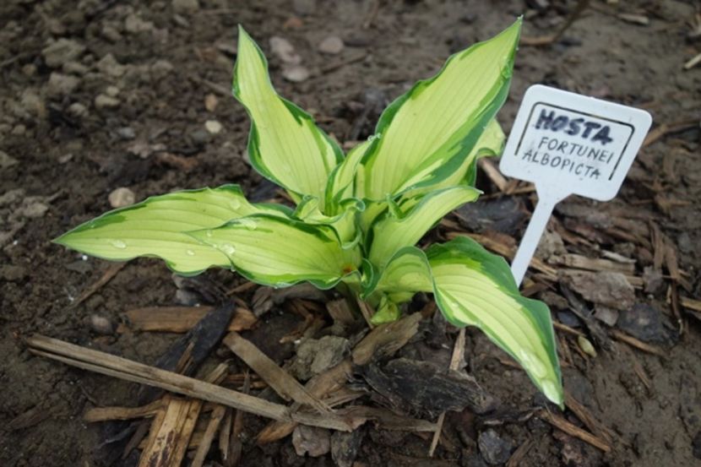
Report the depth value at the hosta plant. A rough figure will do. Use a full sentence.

Judging by eye, the hosta plant is 13 inches from the camera.

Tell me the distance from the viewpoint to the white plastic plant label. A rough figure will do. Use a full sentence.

The camera depth at the white plastic plant label is 14 inches.

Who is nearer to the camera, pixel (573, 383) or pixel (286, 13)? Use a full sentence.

Of the two, pixel (573, 383) and pixel (286, 13), the one nearest the camera is pixel (573, 383).

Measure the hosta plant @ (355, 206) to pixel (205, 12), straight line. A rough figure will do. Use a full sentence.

The 3D distance between the hosta plant @ (355, 206) and pixel (205, 12) comes to 12 inches.

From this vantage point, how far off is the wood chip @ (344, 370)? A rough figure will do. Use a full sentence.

Judging by eye, the wood chip @ (344, 370) is 15 inches from the camera.

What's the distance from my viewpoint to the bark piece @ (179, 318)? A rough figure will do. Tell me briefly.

The camera depth at the bark piece @ (179, 318) is 16 inches.

